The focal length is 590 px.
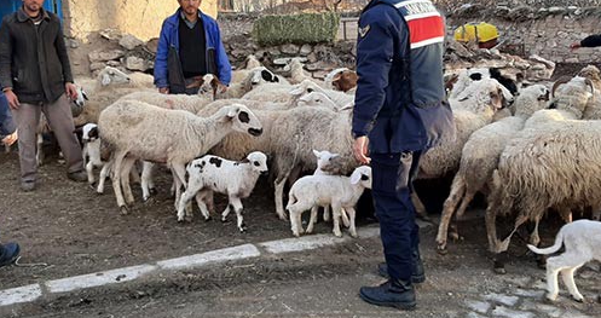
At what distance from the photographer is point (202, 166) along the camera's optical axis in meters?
5.64

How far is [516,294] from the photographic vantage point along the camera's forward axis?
14.6 ft

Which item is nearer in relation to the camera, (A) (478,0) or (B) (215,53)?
(B) (215,53)

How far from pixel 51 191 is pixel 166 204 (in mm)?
1560

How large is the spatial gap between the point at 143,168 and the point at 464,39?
10.4m

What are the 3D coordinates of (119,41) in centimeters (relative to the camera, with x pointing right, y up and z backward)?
(-312, 202, -996)

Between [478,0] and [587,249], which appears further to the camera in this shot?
[478,0]

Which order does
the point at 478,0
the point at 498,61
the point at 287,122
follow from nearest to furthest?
1. the point at 287,122
2. the point at 498,61
3. the point at 478,0

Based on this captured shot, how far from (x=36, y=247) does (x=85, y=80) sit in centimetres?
461

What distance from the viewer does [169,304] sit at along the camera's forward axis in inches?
163

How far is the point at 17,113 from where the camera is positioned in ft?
22.1

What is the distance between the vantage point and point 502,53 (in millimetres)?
13819

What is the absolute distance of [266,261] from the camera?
4.81 metres

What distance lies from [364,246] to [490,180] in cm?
123

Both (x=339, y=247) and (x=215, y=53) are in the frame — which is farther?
(x=215, y=53)

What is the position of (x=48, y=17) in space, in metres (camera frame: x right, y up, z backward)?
(-2.89, 1.63, -6.61)

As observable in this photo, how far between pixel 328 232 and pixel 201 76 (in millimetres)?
3168

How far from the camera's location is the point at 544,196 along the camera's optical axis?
494 cm

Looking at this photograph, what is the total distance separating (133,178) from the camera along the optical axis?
710cm

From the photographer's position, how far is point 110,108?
6.17m

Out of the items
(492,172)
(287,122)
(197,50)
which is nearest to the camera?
(492,172)

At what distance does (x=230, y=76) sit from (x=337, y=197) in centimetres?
317

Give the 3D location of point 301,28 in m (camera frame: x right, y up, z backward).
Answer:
(0.02, 2.89, -12.94)
